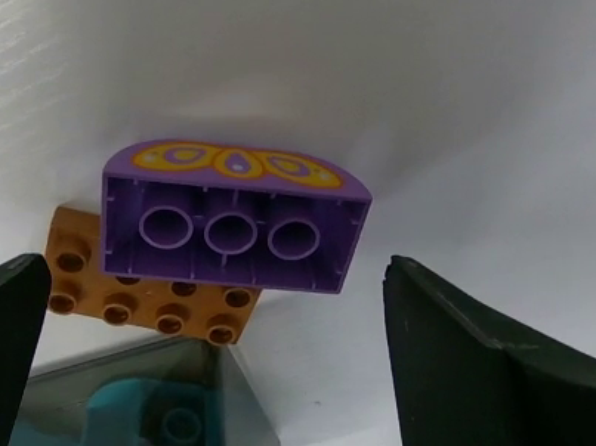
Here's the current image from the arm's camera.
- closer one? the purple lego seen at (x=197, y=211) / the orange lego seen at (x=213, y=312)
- The purple lego is in front.
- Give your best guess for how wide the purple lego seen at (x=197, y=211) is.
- That'd be about 35 mm.
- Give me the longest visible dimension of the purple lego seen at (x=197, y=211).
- 62 mm end to end.
